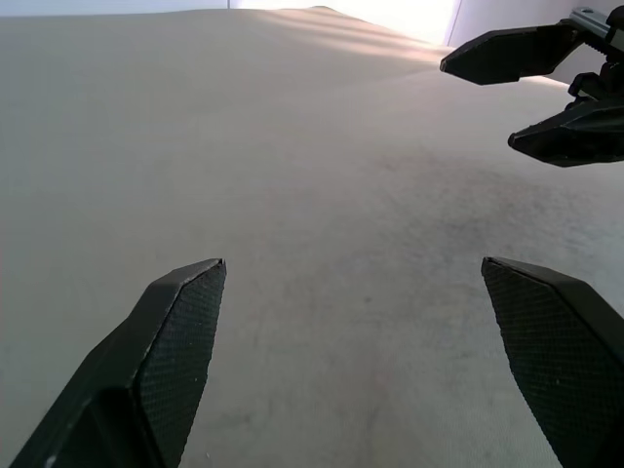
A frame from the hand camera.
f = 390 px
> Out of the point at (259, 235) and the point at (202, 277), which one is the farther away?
I'd go with the point at (259, 235).
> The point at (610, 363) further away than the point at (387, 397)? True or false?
False.
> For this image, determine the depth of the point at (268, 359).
Depth: 15.3 cm.
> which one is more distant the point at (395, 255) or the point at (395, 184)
It would be the point at (395, 184).
